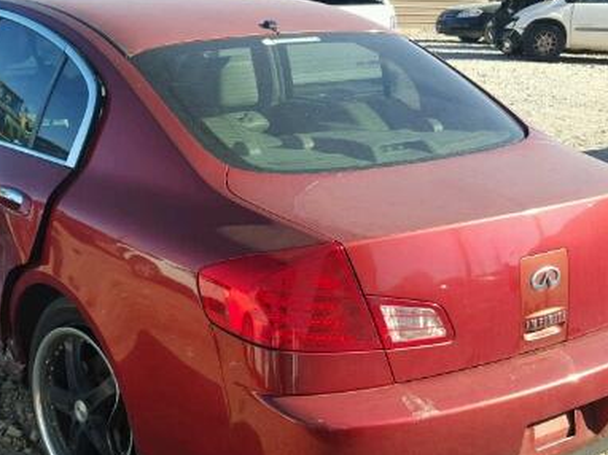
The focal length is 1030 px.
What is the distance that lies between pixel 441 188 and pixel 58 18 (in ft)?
5.10

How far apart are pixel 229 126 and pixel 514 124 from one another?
109 centimetres

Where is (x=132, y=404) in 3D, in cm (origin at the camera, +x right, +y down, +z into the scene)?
(-49, 51, 288)

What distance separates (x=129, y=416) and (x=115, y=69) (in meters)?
1.10

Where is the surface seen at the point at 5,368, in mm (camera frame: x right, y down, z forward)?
(-1104, 521, 3718)

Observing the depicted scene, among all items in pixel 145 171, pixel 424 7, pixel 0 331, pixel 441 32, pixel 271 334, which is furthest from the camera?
pixel 424 7

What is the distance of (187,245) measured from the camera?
8.83 ft

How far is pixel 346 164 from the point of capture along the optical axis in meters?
3.08

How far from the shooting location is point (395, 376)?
8.50ft

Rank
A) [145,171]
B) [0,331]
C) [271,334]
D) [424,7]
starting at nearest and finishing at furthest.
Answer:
[271,334], [145,171], [0,331], [424,7]

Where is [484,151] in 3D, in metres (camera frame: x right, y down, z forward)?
(0.57, -0.24, 3.32)

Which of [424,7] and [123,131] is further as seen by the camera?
[424,7]

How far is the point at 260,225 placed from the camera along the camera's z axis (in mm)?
2651

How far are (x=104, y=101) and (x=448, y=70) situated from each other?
1396mm

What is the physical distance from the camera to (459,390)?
2.63 meters

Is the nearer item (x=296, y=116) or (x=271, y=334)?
(x=271, y=334)

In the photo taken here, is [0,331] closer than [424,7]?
Yes

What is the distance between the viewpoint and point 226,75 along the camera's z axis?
3361 mm

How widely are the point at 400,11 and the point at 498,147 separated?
2354 centimetres

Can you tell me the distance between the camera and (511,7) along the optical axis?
20460mm

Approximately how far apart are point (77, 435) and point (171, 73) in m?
1.22

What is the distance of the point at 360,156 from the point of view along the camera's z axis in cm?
314

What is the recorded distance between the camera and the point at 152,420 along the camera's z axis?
282cm
